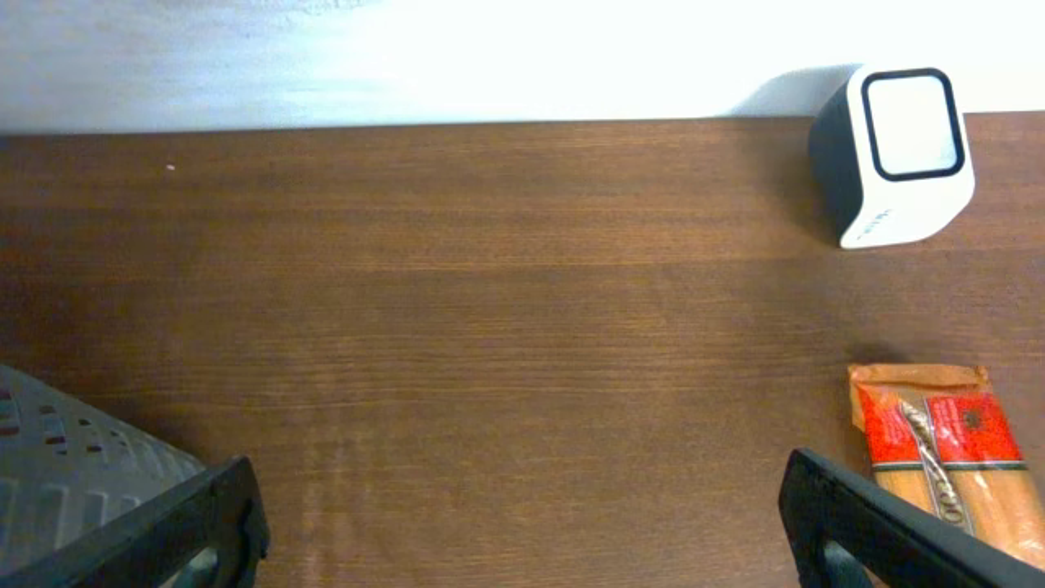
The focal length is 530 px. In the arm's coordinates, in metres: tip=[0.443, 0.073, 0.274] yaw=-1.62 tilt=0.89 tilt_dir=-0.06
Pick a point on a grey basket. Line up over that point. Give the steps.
Grey basket: pixel (85, 466)
Where the gripper would land: (517, 525)
Gap right in the picture ≈ -0.179 m
Gap up in the picture ≈ 0.016 m
Picture right, in the arm's axes = (cos(yaw), sin(yaw)) = (cos(-1.62), sin(-1.62)) = (-0.049, -0.999)
Picture up, in the arm's axes = (-sin(yaw), cos(yaw)) = (0.999, -0.049)
Move = gap right × picture right + gap up × picture up = -0.179 × (-0.049, -0.999) + 0.016 × (0.999, -0.049) = (0.025, 0.178) m
New position = tip + move = (0.443, 0.073) + (0.025, 0.178) = (0.468, 0.251) m
Length of the move = √(0.025² + 0.178²) = 0.180 m
Lined up before moving (within 0.02 m)? 0.180 ≥ 0.02, so no
